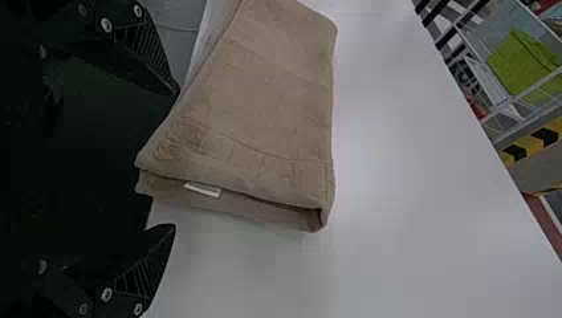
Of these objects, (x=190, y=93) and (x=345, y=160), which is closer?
(x=190, y=93)

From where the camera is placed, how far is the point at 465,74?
2193mm

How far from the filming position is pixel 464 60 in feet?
6.886

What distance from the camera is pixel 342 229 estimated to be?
30.3cm

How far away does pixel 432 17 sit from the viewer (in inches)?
92.11

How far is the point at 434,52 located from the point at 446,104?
0.742 ft

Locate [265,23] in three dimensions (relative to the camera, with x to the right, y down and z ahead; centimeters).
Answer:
(-3.0, -20.4, 43.4)

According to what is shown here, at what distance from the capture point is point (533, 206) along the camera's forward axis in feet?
7.967

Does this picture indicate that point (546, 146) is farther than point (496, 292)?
Yes

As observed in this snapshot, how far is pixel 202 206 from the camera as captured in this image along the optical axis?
24.0 centimetres

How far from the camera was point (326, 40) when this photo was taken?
0.479 m

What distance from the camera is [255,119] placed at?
0.310m

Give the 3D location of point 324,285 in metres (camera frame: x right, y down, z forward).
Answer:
(0.035, 0.116, 0.259)

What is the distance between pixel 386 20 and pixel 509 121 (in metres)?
1.649

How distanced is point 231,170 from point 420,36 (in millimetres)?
748

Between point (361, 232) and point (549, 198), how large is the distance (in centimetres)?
335.1

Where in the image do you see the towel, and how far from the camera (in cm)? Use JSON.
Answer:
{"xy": [265, 100], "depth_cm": 33.8}

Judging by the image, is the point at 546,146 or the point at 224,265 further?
the point at 546,146
